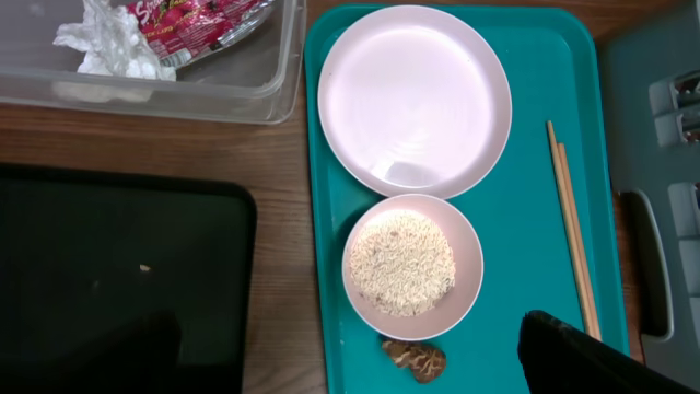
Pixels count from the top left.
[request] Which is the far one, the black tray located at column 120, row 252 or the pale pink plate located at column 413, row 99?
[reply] the pale pink plate
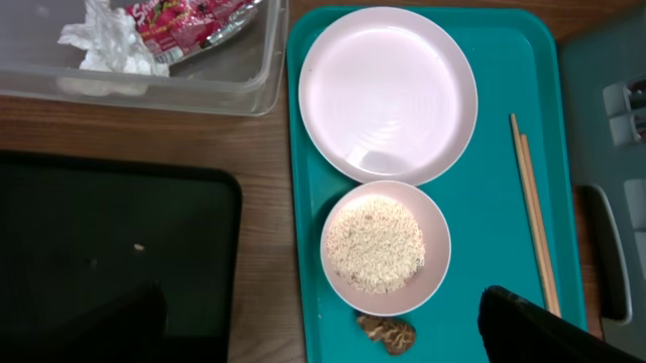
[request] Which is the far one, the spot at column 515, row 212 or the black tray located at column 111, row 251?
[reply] the spot at column 515, row 212
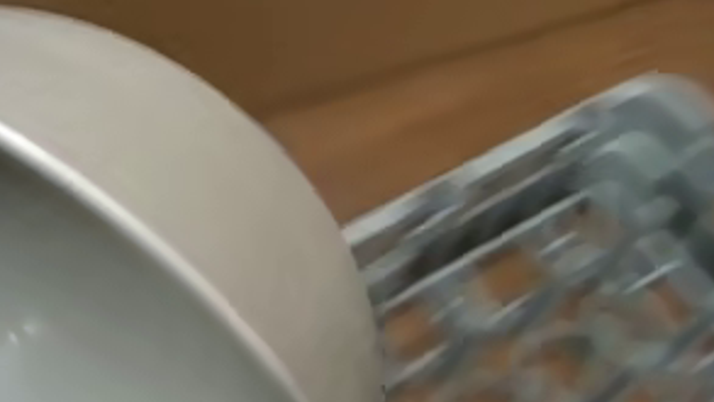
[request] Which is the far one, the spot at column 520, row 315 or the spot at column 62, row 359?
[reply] the spot at column 520, row 315
